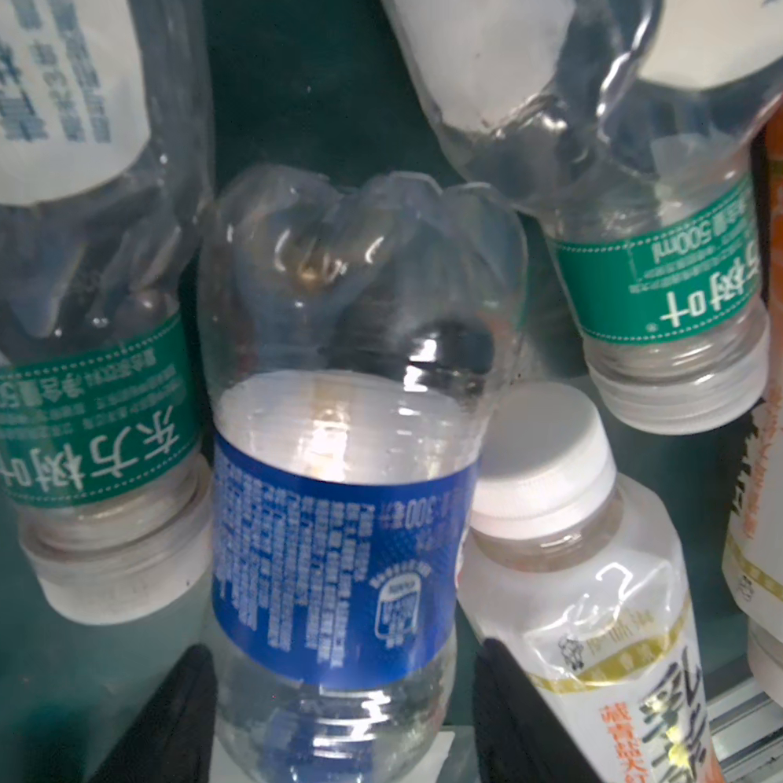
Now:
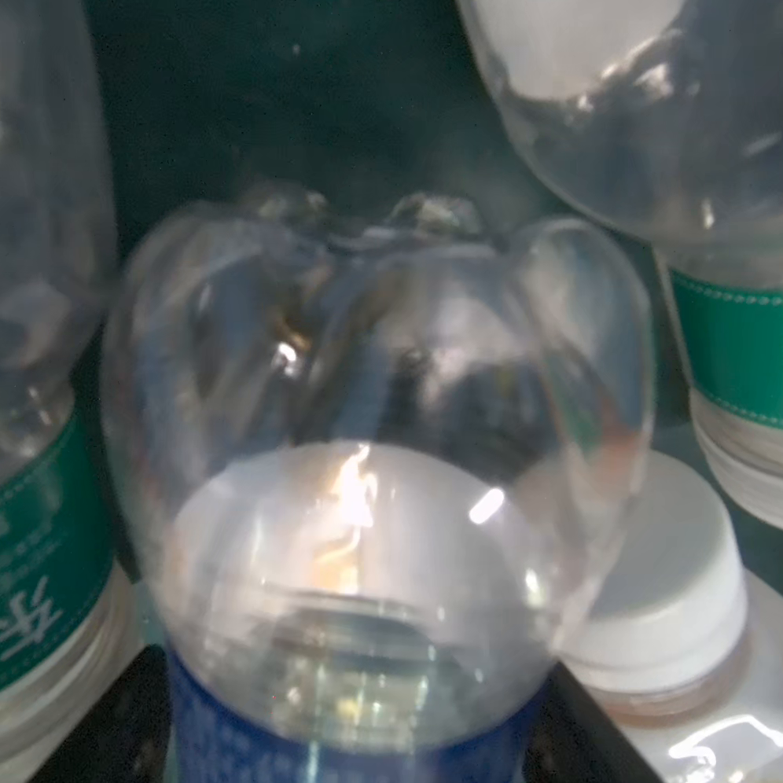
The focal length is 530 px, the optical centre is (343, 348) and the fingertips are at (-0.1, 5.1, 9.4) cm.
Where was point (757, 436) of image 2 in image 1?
[619, 359]
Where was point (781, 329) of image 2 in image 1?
[618, 272]
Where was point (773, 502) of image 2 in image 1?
[634, 408]
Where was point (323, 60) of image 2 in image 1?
[326, 97]
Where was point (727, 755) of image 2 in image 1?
[605, 592]
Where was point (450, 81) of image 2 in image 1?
[407, 115]
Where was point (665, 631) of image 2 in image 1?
[550, 486]
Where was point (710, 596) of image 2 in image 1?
[583, 460]
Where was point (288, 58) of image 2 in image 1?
[304, 94]
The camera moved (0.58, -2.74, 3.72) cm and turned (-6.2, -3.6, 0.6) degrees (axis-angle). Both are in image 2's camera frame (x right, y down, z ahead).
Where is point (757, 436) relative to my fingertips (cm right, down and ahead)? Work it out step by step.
Match in image 1: (619, 359)
Lens distortion: small
Corrected for the turn = (619, 359) rotated by (6.2, 3.6, -0.6) degrees = (664, 298)
Shift in y = 298 - 436 = -138 px
Pixels from centre = 298 - 348 = -50 px
Depth = (focal length * move down - pixels from centre * move ahead) / shift = (530 * (-2.74) - (-50) * 3.72) / (-138) = (-1452.2 - (-186)) / (-138) = -1266.2 / (-138) = 9.2 cm
Right of the camera = (x - centre x) * depth / focal length = (757 - 343) * 9.2 / 530 = 7.2 cm
Down from the camera = (y - centre y) * depth / focal length = (436 - 348) * 9.2 / 530 = 1.5 cm
Offset = (right, down, depth) - fingertips = (7.2, 1.5, 9.2) - (-0.1, 5.1, 9.4) = (7.3, -3.6, -0.2) cm
Between the fingers? no
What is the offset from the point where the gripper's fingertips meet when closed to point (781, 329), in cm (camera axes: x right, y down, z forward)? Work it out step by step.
Match in image 1: (618, 272)
Lens distortion: small
Corrected for the turn = (618, 272) rotated by (6.2, 3.6, -0.6) degrees = (667, 205)
Shift in y = 205 - 329 = -124 px
Pixels from centre = 205 - 348 = -143 px
Depth = (focal length * move down - pixels from centre * move ahead) / shift = (530 * (-2.74) - (-143) * 3.72) / (-124) = (-1452.2 - (-531.96)) / (-124) = -920.24 / (-124) = 7.4 cm
Right of the camera = (x - centre x) * depth / focal length = (781 - 343) * 7.4 / 530 = 6.1 cm
Down from the camera = (y - centre y) * depth / focal length = (329 - 348) * 7.4 / 530 = -0.3 cm
Offset = (right, down, depth) - fingertips = (6.1, -0.3, 7.4) - (-0.1, 5.1, 9.4) = (6.2, -5.4, -2.0) cm
Between the fingers? no
